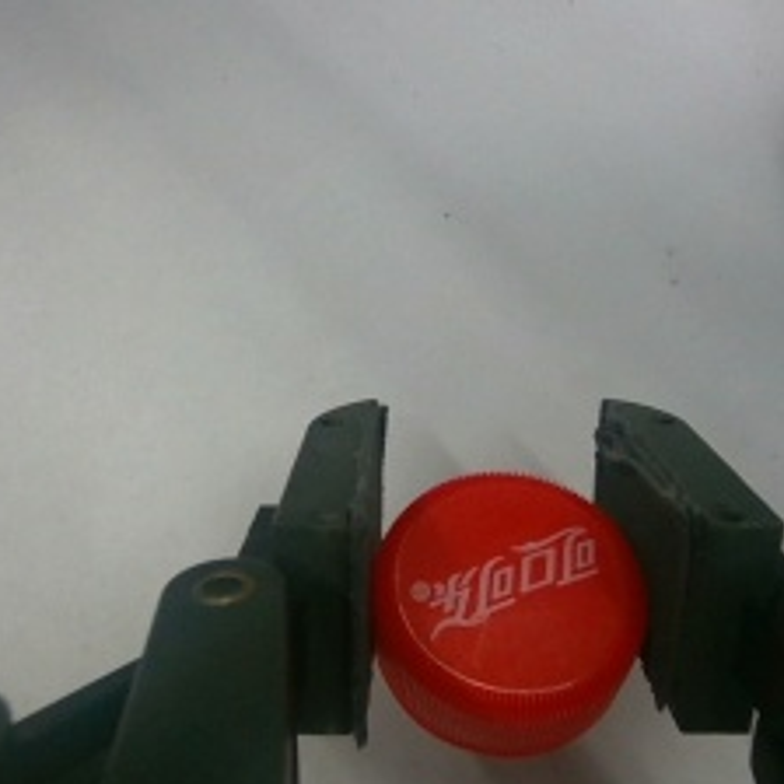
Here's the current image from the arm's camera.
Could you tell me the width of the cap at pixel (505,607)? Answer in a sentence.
The span of the cap at pixel (505,607) from edge to edge is 28mm.
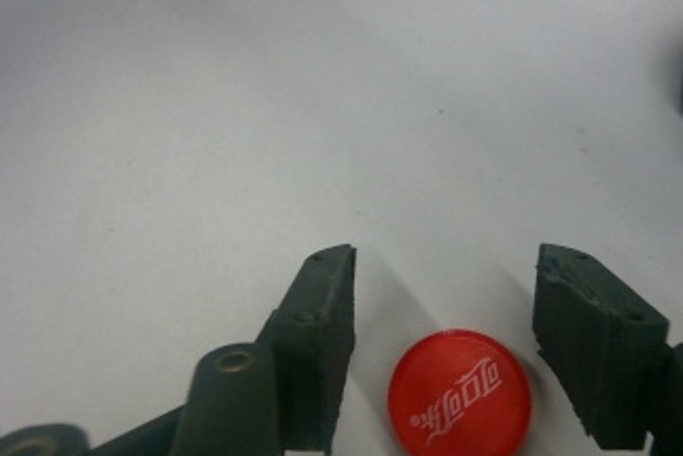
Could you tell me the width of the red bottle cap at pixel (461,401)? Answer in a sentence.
The span of the red bottle cap at pixel (461,401) from edge to edge is 30mm.
